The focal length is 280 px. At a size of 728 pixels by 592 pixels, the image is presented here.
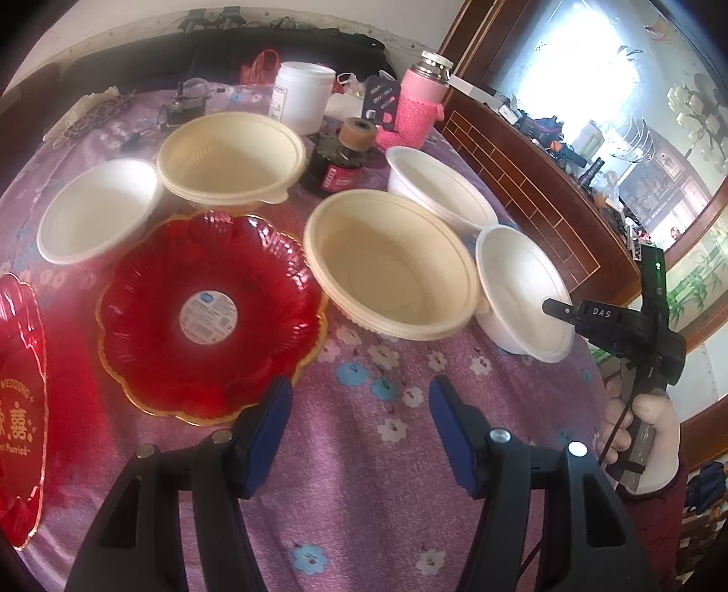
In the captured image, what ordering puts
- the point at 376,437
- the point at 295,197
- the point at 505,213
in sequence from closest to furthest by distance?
the point at 376,437 < the point at 295,197 < the point at 505,213

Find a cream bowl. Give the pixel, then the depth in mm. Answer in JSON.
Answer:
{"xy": [391, 264], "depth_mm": 256}

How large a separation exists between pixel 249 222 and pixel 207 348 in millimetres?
98

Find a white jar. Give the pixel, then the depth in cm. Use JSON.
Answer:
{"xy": [303, 95], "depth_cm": 29.2}

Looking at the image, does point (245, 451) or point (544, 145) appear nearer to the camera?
point (245, 451)

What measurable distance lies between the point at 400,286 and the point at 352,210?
78mm

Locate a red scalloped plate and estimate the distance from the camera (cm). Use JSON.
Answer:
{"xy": [209, 313], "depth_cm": 17.7}

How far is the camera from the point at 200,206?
203 mm

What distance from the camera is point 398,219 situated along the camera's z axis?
9.68 inches

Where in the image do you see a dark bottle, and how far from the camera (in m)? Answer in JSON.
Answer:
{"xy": [339, 160], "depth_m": 0.244}

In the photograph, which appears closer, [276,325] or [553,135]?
[276,325]

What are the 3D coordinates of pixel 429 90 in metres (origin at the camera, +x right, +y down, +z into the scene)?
(0.097, -0.310, 0.304)

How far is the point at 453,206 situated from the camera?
1.119 feet

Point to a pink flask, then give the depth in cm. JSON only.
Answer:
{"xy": [418, 99], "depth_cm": 31.6}

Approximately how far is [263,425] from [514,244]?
12.01 inches

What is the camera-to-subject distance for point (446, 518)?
15.1 centimetres

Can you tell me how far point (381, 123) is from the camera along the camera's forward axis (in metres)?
0.33

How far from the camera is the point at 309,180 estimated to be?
26.7 cm

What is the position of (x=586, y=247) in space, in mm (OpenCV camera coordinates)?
(730, -195, 676)

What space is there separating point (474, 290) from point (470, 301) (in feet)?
0.05

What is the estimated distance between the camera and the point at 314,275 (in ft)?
0.57

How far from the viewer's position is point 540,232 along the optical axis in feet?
2.67
